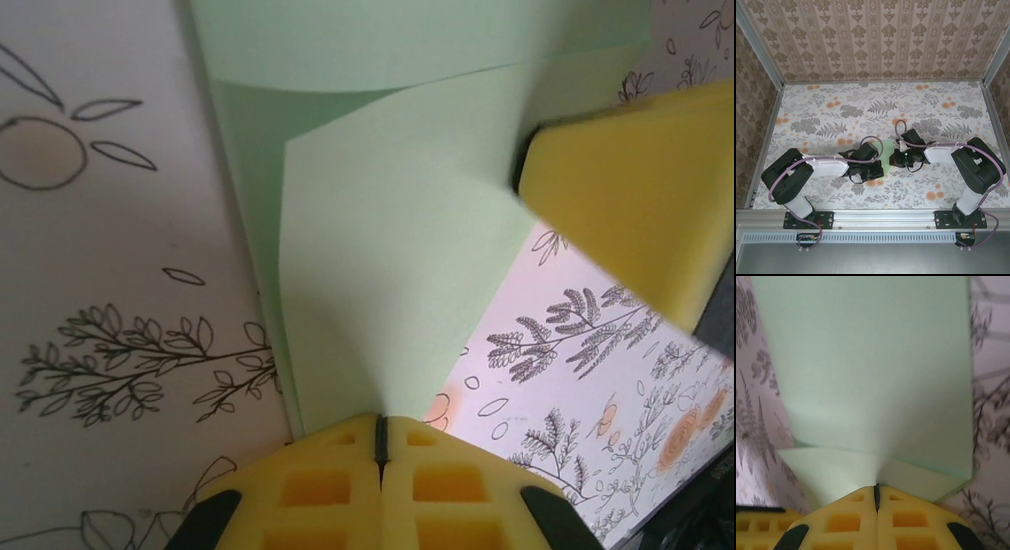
> fingertips to the paper at (379, 285) under 0.06 m? Answer yes or no.
Yes
